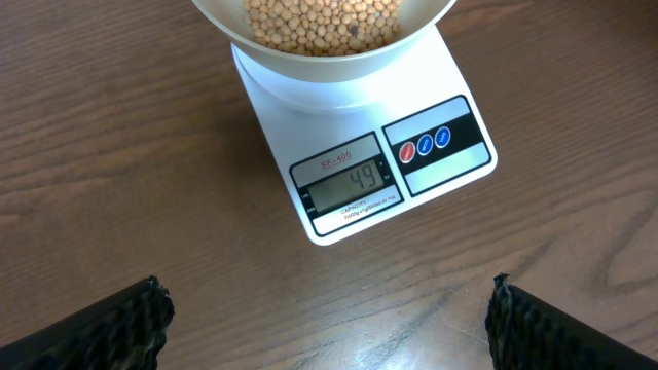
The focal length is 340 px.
In the image, to move the bowl at <332, 67> to the white scale at <380, 140>, is the direction down or up?

Down

The display at <360, 180> won't move. To reach it, does the bowl at <332, 67> go up or down in the image?

Down

Looking at this image, is the display at <360, 180> too wide for a gripper whose fingers open to 0.81 centimetres?

Yes

